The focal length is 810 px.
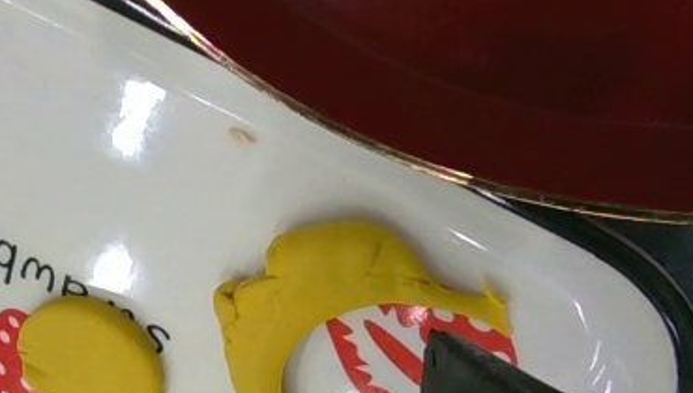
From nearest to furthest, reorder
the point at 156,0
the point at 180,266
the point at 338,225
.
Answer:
the point at 156,0 → the point at 338,225 → the point at 180,266

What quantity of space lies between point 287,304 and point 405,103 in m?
0.06

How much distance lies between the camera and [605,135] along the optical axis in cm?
18.2

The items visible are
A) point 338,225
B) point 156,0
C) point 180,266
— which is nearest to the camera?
point 156,0

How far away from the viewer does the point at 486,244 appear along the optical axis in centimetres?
20.3

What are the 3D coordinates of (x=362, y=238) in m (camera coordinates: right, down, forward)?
(0.003, 0.011, 0.205)

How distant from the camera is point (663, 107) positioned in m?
0.18

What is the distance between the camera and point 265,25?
0.18m

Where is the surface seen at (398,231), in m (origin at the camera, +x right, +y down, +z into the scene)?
(0.012, 0.009, 0.207)

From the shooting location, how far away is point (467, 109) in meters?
0.18

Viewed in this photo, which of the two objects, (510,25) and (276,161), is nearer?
(510,25)

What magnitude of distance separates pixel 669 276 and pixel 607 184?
2.9 centimetres

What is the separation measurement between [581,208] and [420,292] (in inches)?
2.05

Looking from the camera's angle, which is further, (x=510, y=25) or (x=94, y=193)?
(x=94, y=193)

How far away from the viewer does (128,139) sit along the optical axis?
215mm

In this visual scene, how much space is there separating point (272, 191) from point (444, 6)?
6.2 centimetres

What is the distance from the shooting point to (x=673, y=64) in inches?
7.04

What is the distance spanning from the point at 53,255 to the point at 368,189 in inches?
4.03

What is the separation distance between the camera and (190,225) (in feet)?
0.73

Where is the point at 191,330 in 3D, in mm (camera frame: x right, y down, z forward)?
(-47, 40, 238)

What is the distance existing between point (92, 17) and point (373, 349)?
11.5 cm

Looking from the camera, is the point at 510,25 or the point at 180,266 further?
the point at 180,266

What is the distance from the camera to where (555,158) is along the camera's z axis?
0.582 ft
